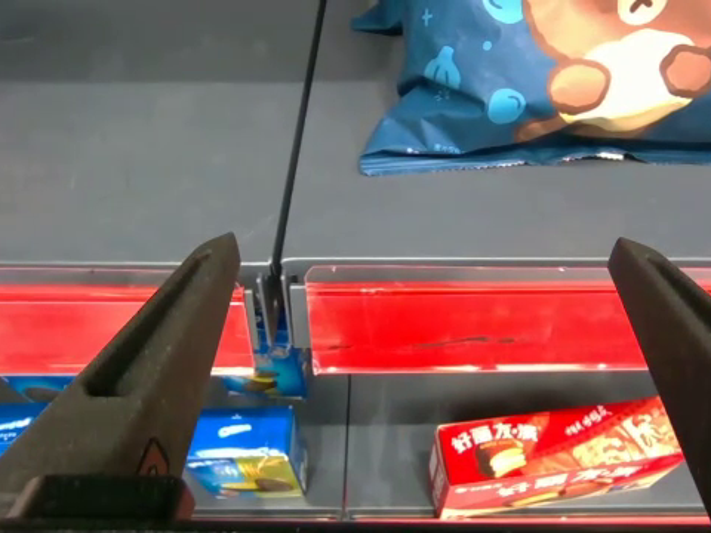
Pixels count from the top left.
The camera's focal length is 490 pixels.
Operator: Work out which of the spot at pixel (276, 153) and the spot at pixel (471, 455) is closer to the camera. Reply in plain English.
Robot: It looks like the spot at pixel (276, 153) is nearer.
Operator: i need the depth for the spot at pixel (679, 40)
Use mm. Reply in plain English.
Robot: 174 mm from the camera.
Operator: The red rail at (514, 317) — depth, in mm? Reply in plain English.
Robot: Around 189 mm.
Operator: Find out if the spot at pixel (374, 169) is farther than 180 mm from the camera
True or false?
Robot: True.
Operator: From the camera, how far is the spot at pixel (363, 206), in mm? Reply in plain English.
Robot: 211 mm, roughly.
Operator: How far does the spot at pixel (631, 274) lie from the point of view of this shot, in mm? Reply in plain English.
Robot: Estimated at 109 mm.
Operator: What is the depth value of the spot at pixel (551, 25), in mm? Reply in plain English.
Robot: Its depth is about 180 mm.
Operator: Between the spot at pixel (471, 455) and the red rail at (514, 317), what's the distance, in mm? Reply in plain English.
Robot: About 303 mm apart.
